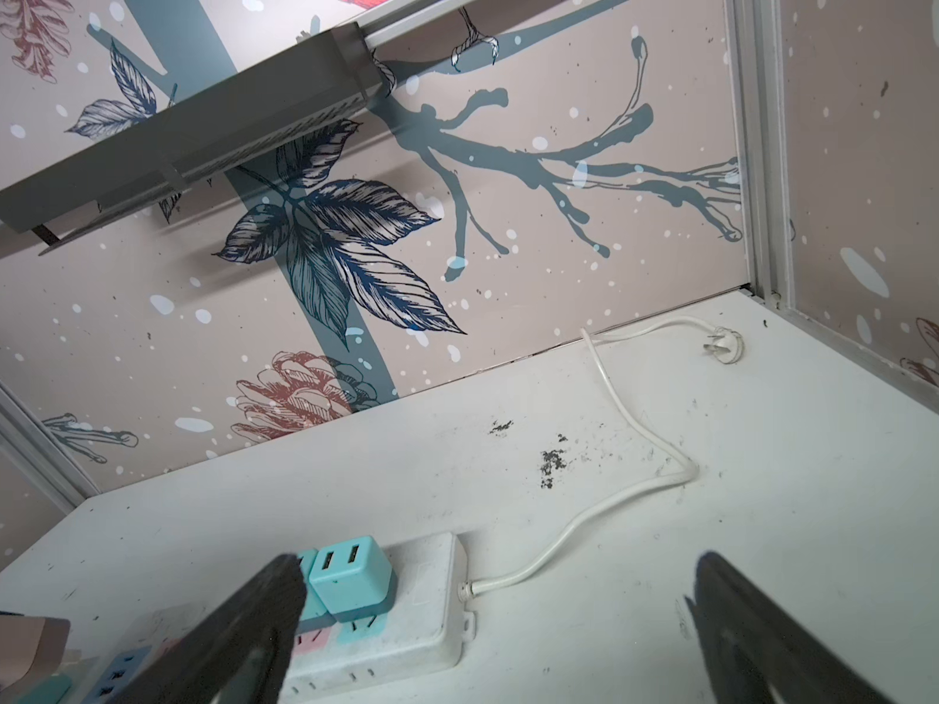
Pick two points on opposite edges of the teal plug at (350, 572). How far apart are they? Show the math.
Real size ≈ 4.8 cm
Edges: (342, 543), (363, 618)
Size in the image = sqrt((363 - 342)^2 + (618 - 543)^2) = 78 px
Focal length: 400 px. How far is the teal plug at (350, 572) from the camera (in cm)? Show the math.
Depth = focal length * real size / size in the image = 400 * 4.8 / 78 = 24.6 cm
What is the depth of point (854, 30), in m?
0.322
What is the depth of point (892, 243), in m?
0.349
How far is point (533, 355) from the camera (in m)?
0.621
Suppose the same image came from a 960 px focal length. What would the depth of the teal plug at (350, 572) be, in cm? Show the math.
Depth = focal length * real size / size in the image = 960 * 4.8 / 78 = 59.1 cm
